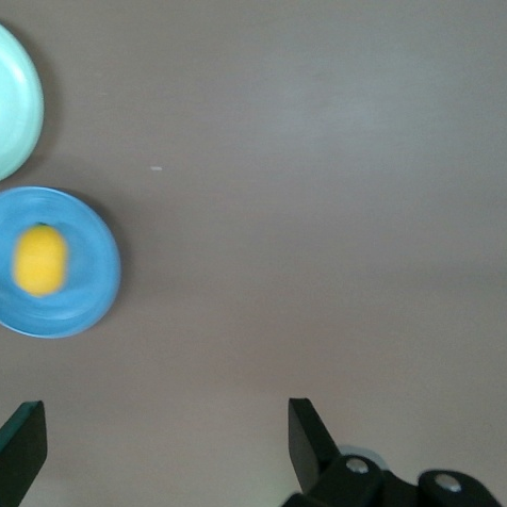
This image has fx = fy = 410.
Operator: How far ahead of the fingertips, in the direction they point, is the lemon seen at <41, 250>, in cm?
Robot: About 32.4cm.
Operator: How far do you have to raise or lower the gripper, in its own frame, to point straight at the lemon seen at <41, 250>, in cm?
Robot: 3.0cm up.
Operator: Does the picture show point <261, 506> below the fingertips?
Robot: Yes.
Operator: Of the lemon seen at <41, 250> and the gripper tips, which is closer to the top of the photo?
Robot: The lemon seen at <41, 250>.
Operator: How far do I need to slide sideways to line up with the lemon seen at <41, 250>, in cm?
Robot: 16.5cm left.
